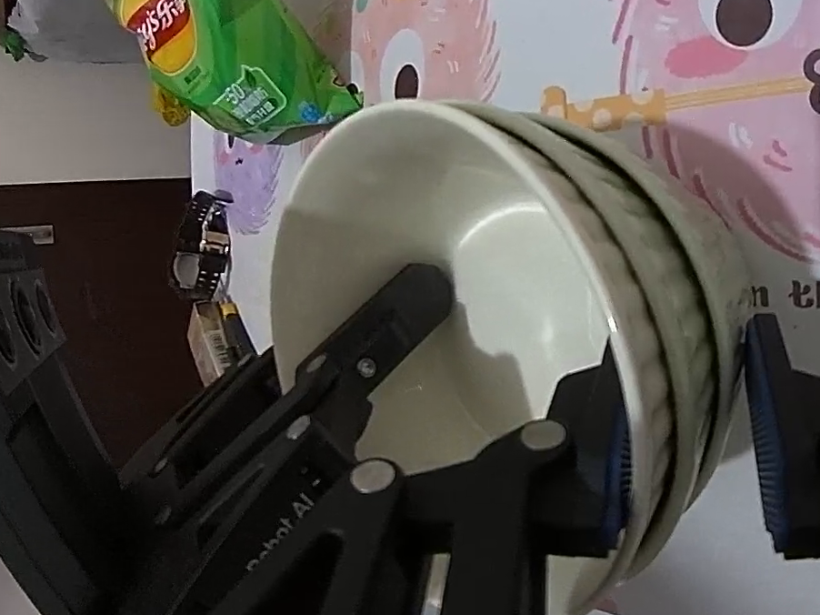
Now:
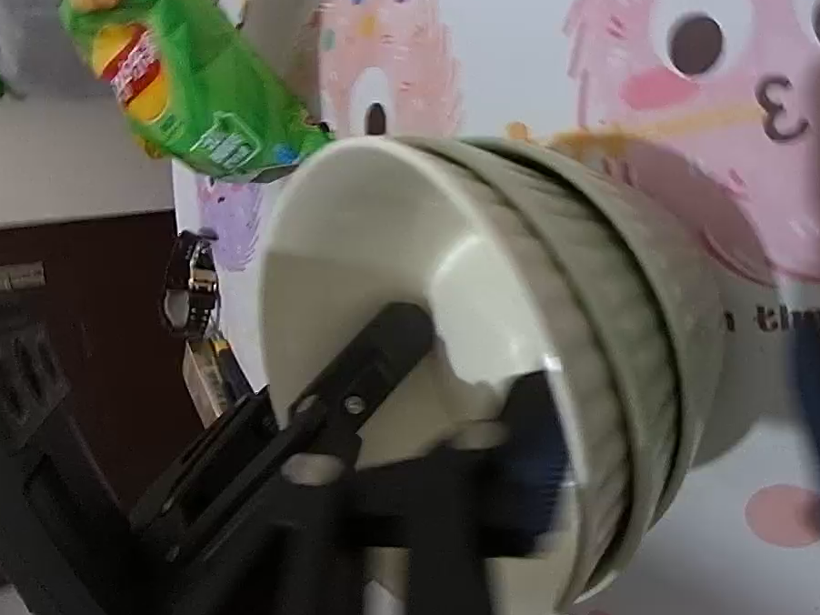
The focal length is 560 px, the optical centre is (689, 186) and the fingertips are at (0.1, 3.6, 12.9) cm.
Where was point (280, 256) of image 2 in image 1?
[300, 215]
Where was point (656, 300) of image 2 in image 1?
[695, 274]
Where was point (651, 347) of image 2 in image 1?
[693, 321]
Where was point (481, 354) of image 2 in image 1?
[503, 323]
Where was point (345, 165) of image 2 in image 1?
[380, 125]
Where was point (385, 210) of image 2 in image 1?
[416, 173]
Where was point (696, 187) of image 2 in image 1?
[738, 158]
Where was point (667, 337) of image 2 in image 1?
[706, 313]
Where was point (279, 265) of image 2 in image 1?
[298, 224]
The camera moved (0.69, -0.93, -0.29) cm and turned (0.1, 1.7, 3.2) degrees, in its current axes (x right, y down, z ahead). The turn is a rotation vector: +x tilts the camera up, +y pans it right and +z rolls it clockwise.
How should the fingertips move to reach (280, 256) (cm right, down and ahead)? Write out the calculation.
Same point in image 1: (300, 215)
Lens distortion: too large to triangulate
Depth by eye ≈ 12.0 cm
Right of the camera ≈ -11.0 cm
Down from the camera ≈ 1.9 cm
From the fingertips = (right, down, depth) - fingertips = (-11.0, 1.9, 12.0) - (0.1, 3.6, 12.9) = (-11.1, -1.7, -0.9) cm
Between the fingers? no
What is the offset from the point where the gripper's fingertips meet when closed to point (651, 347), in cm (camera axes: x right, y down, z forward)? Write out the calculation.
Same point in image 1: (693, 321)
Lens distortion: too large to triangulate
Depth by eye ≈ 11.2 cm
Right of the camera = (x - centre x) * depth / focal length = (651 - 689) * 11.2 / 560 = -0.8 cm
Down from the camera = (y - centre y) * depth / focal length = (347 - 186) * 11.2 / 560 = 3.2 cm
From the fingertips = (right, down, depth) - fingertips = (-0.8, 3.2, 11.2) - (0.1, 3.6, 12.9) = (-0.9, -0.4, -1.7) cm
Between the fingers? yes
